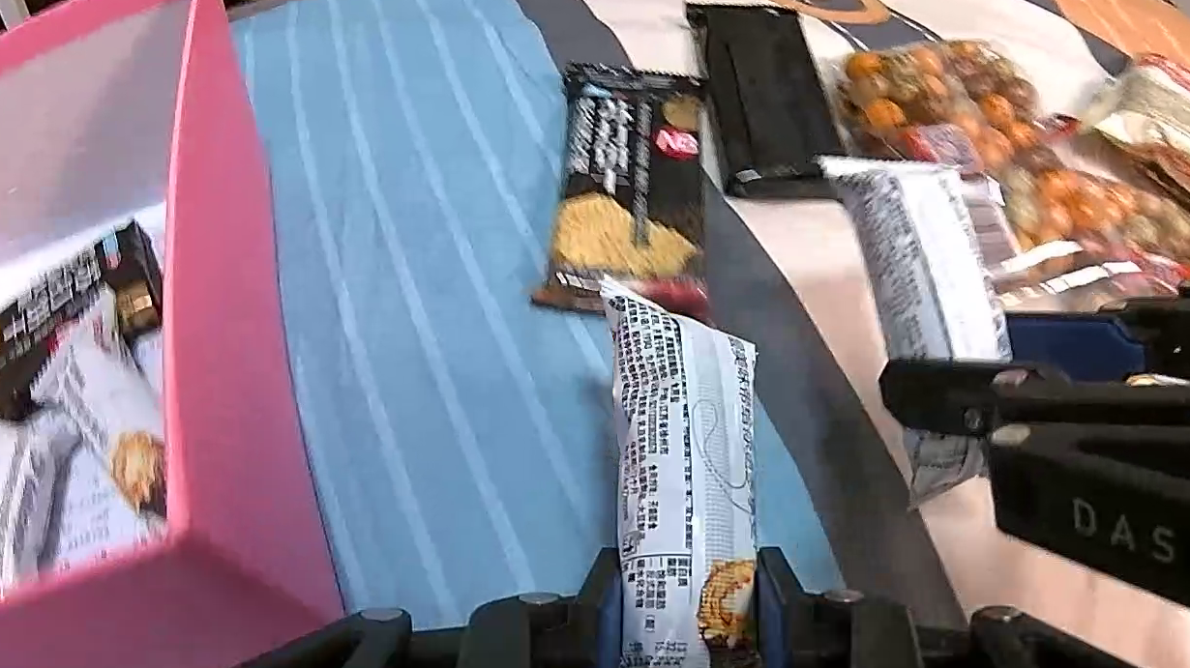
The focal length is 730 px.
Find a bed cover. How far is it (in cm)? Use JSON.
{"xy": [408, 102], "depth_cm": 27.5}
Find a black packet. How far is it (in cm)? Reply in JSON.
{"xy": [773, 116], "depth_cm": 27.9}
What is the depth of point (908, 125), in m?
0.272
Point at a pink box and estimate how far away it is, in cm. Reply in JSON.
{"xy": [106, 107], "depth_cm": 18.0}
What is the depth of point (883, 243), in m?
0.187
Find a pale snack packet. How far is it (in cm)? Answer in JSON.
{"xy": [682, 391], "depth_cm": 15.8}
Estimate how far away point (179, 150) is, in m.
0.114
